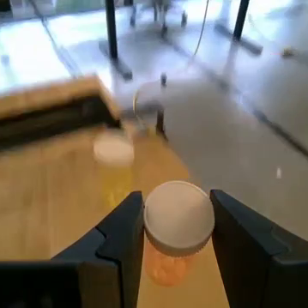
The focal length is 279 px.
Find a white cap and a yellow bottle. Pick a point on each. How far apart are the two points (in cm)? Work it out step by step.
White cap: pixel (174, 214), depth ≈ 9.5 cm
Yellow bottle: pixel (114, 156), depth ≈ 18.3 cm
Difference across the image ≈ 3.8 cm
Depth difference = 18.3 − 9.5 = 8.8 cm
Total distance = √(difference across the image² + depth difference²) = √(3.8² + 8.8²) = 9.6 cm
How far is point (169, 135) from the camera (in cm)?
183.8
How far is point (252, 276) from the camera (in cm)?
6.7
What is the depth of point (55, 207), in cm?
22.4
